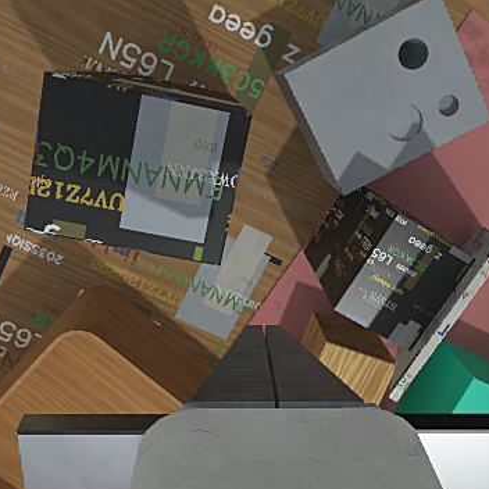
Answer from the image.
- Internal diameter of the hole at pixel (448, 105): 1.2 centimetres
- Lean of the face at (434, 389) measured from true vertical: 0 deg
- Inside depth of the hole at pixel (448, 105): 0.6 centimetres
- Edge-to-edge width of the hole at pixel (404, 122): 2.1 centimetres
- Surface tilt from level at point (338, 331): 90 deg
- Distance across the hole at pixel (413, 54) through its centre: 1.7 centimetres
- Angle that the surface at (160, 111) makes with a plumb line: 90 deg
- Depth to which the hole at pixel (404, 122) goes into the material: 0.4 centimetres
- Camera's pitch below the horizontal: 73 deg
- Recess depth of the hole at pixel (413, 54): 3.1 centimetres
